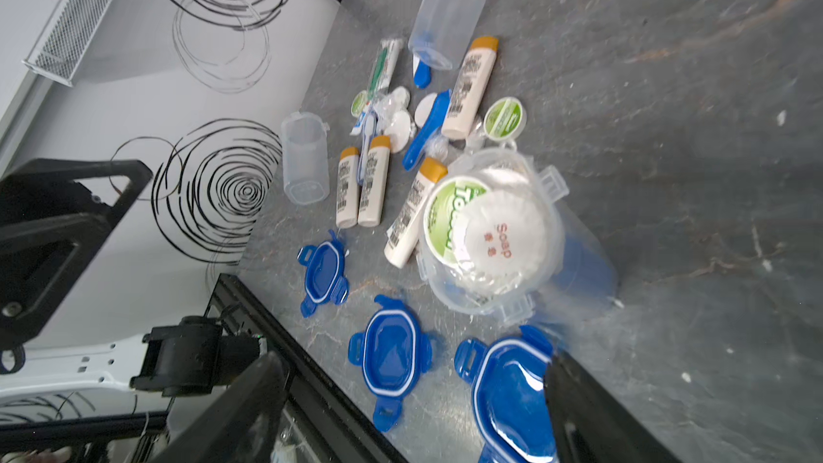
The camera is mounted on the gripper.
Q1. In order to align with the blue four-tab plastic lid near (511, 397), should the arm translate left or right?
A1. right

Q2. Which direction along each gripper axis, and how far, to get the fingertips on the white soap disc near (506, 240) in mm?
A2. right 40 mm / up 0 mm / forward 59 mm

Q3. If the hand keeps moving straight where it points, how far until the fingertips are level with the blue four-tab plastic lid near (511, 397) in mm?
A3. 97 mm

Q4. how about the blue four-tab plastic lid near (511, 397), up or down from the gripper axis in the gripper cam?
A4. down

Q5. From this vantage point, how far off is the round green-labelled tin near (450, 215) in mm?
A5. 177 mm

